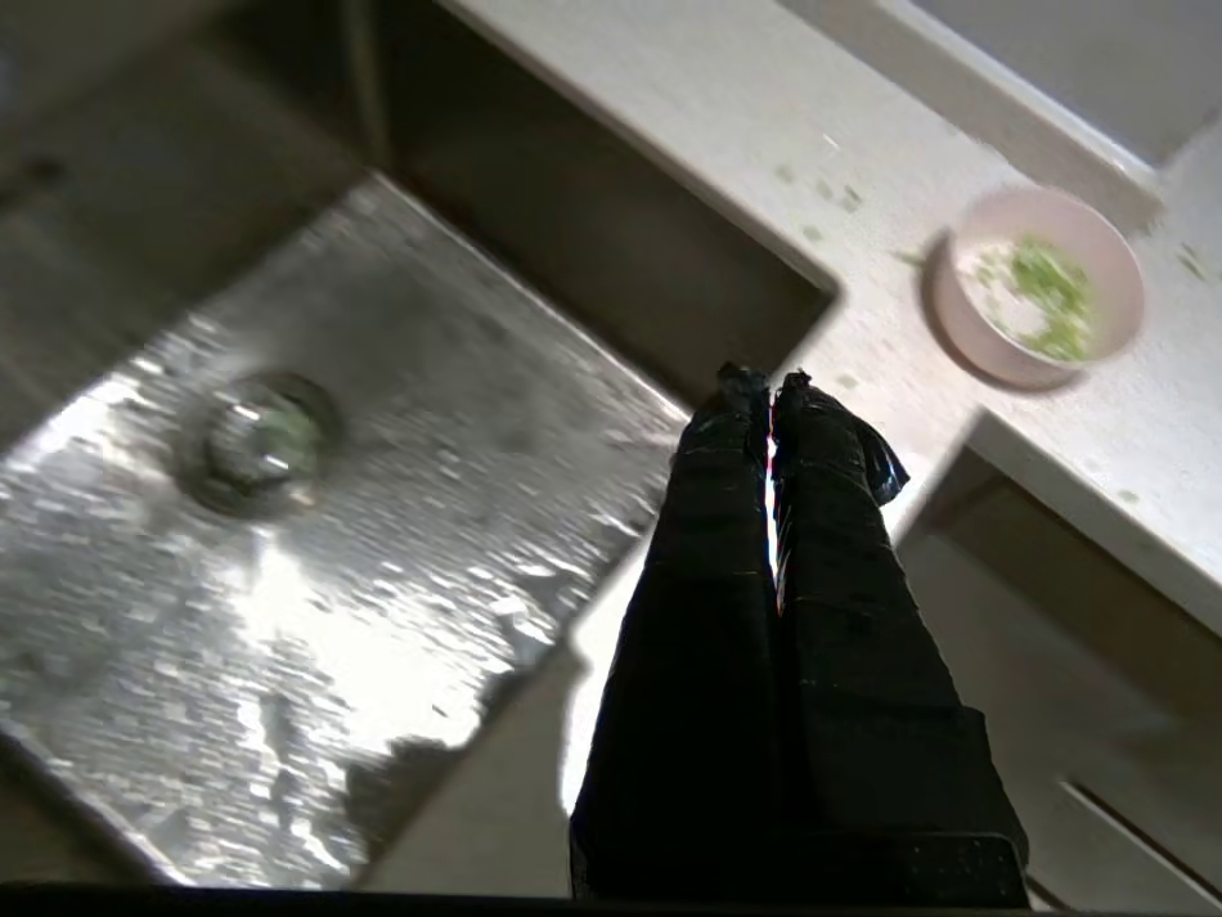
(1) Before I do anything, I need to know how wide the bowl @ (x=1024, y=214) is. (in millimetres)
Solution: approx. 119 mm
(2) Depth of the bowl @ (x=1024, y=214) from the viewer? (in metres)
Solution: approx. 0.505 m
